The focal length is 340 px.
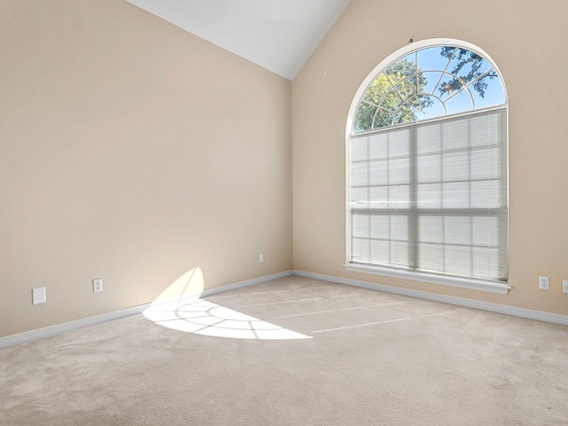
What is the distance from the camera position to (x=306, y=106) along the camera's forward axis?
463 cm

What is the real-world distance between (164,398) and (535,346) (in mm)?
2489

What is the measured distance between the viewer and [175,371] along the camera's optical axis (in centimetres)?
209

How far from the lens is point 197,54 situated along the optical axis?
3671mm

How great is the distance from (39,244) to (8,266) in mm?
239

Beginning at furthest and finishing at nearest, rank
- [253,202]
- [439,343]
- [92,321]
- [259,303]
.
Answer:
[253,202] → [259,303] → [92,321] → [439,343]

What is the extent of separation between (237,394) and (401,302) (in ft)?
7.25

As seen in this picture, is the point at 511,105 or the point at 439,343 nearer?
the point at 439,343

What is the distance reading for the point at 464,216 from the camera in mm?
3397

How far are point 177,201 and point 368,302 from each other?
88.8 inches

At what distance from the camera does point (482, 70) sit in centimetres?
329

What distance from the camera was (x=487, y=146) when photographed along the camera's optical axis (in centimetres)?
322

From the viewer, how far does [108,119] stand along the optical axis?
3.01 m

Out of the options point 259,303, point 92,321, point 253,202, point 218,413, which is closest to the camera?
point 218,413

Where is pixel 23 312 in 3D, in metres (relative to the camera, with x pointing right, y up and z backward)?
(-1.97, -0.75, -2.58)

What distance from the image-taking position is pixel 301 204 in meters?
4.76

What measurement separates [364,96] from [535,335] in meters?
3.04

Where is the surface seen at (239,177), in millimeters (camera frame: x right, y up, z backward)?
(-547, 440, -4133)

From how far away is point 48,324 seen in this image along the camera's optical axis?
2690 mm

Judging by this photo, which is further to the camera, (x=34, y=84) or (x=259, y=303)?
(x=259, y=303)

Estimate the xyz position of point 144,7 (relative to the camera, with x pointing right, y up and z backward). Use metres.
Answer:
(-1.32, 1.94, -3.20)

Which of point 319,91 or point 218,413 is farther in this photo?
point 319,91

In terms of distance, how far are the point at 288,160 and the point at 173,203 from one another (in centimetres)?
191
